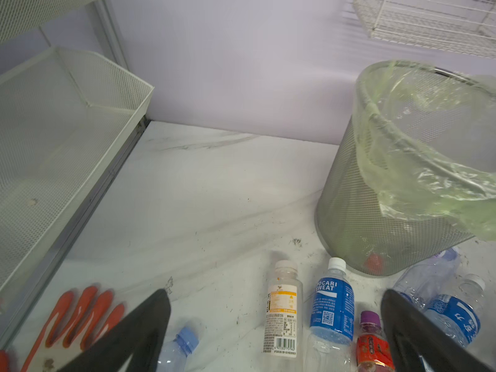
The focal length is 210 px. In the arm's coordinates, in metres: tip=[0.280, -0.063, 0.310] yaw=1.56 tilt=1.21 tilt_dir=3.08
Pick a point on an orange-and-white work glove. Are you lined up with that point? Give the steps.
Orange-and-white work glove: at (58, 346)
Where the gripper would land if lowered vertically: (246, 360)
Gap right in the image ≈ -0.247 m
Gap up in the image ≈ 0.011 m
Image right, in the arm's axes = (cos(yaw), sin(yaw)) = (cos(1.56), sin(1.56)) = (0.011, 1.000)
Image up, in the arm's axes = (-sin(yaw), cos(yaw)) = (-1.000, 0.011)
Move = gap right * image right + gap up * image up = -0.247 * (0.011, 1.000) + 0.011 * (-1.000, 0.011) = (-0.014, -0.247) m
Target = tip + move = (0.280, -0.063) + (-0.014, -0.247) = (0.266, -0.310) m
Distance to move = sqrt((-0.014)^2 + (-0.247)^2) = 0.247 m
Lined up (within 0.02 m)? 0.247 >= 0.02, so no
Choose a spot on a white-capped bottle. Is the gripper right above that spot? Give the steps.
White-capped bottle: at (283, 324)
Where the gripper would land if lowered vertically: (246, 360)
Gap right in the image ≈ 0.047 m
Gap up in the image ≈ 0.034 m
Image right, in the arm's axes = (cos(yaw), sin(yaw)) = (cos(1.56), sin(1.56)) = (0.011, 1.000)
Image up, in the arm's axes = (-sin(yaw), cos(yaw)) = (-1.000, 0.011)
Move = gap right * image right + gap up * image up = 0.047 * (0.011, 1.000) + 0.034 * (-1.000, 0.011) = (-0.033, 0.047) m
Target = tip + move = (0.280, -0.063) + (-0.033, 0.047) = (0.247, -0.016) m
Distance to move = sqrt((-0.033)^2 + 0.047^2) = 0.057 m
Lined up (within 0.02 m)? 0.057 >= 0.02, so no
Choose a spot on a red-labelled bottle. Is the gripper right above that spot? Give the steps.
Red-labelled bottle: at (374, 359)
Where the gripper would land if lowered vertically: (246, 360)
Gap right in the image ≈ 0.173 m
Gap up in the image ≈ -0.003 m
Image right, in the arm's axes = (cos(yaw), sin(yaw)) = (cos(1.56), sin(1.56)) = (0.011, 1.000)
Image up, in the arm's axes = (-sin(yaw), cos(yaw)) = (-1.000, 0.011)
Move = gap right * image right + gap up * image up = 0.173 * (0.011, 1.000) + (-0.003) * (-1.000, 0.011) = (0.005, 0.173) m
Target = tip + move = (0.280, -0.063) + (0.005, 0.173) = (0.285, 0.110) m
Distance to move = sqrt(0.005^2 + 0.173^2) = 0.173 m
Lined up (within 0.02 m)? 0.173 >= 0.02, so no
